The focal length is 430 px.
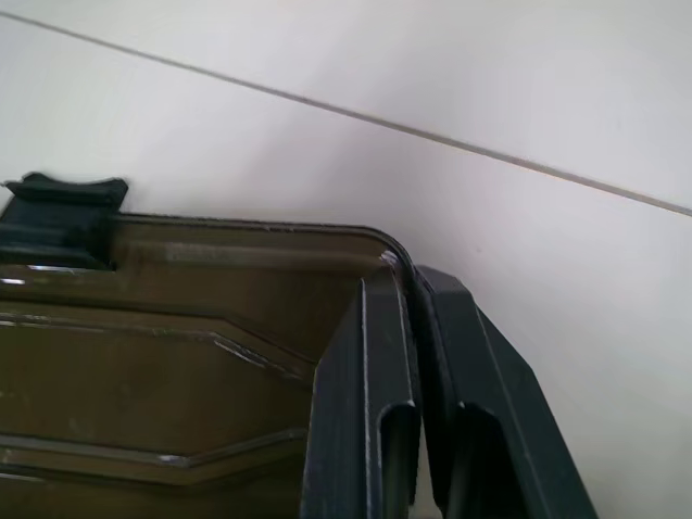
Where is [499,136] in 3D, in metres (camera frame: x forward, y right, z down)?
(0.129, 0.046, -0.037)

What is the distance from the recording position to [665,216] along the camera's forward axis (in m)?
0.12

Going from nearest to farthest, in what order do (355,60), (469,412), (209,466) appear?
1. (469,412)
2. (209,466)
3. (355,60)

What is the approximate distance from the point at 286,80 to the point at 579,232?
0.10 metres

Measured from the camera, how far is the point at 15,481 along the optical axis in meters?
0.10

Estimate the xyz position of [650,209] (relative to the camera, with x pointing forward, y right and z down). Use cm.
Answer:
(11.7, 8.3, -1.4)

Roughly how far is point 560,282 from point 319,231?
2.46 inches

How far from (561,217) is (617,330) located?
0.03 meters

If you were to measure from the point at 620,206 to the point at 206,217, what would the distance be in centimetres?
11.4

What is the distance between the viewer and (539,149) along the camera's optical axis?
4.98 inches

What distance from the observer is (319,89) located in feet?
0.47

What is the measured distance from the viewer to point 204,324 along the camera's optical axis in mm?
110

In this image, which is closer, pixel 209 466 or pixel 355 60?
pixel 209 466

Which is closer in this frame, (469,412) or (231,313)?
(469,412)

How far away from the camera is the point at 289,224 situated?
0.378 ft

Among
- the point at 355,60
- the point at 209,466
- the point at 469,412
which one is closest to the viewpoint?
the point at 469,412

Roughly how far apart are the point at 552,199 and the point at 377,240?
5.2 centimetres

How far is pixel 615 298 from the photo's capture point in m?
0.11

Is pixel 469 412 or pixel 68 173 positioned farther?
pixel 68 173

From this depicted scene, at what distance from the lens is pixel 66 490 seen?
10.3cm

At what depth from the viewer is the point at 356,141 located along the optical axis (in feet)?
0.44

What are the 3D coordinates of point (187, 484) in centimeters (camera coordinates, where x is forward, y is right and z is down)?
(9.8, -3.7, 5.2)

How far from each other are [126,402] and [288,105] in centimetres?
10.1
